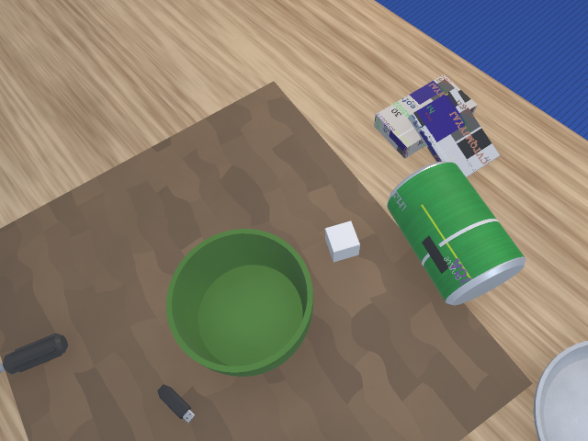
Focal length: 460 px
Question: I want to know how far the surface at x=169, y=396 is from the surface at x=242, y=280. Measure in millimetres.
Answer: approximately 118mm

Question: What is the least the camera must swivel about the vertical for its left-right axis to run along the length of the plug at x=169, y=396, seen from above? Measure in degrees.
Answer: approximately 40°

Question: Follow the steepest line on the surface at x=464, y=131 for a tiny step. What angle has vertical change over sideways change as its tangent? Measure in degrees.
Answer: approximately 21°

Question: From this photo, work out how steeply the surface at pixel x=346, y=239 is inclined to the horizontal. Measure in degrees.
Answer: approximately 0°

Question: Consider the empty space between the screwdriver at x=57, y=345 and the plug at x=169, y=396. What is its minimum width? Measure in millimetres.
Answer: approximately 95mm

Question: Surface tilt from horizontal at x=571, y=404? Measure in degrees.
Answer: approximately 0°

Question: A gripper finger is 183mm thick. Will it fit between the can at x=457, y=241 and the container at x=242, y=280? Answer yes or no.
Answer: no

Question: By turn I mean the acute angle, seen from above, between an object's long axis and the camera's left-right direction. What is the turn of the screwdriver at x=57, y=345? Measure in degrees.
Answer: approximately 23°

